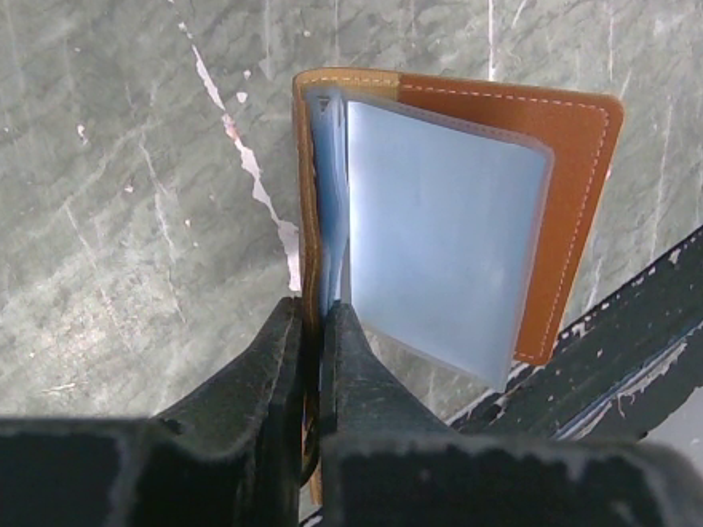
Given 400 mm, is the point at column 135, row 294 nearer the camera than that? Answer yes or no.
Answer:
Yes.
Given 600 mm, is the point at column 323, row 43 nearer the camera than that? Answer yes or no.
Answer:
Yes.
Given 520 mm, is the point at column 628, row 323 nearer the camera than that? Answer yes or no.
Answer:
Yes.
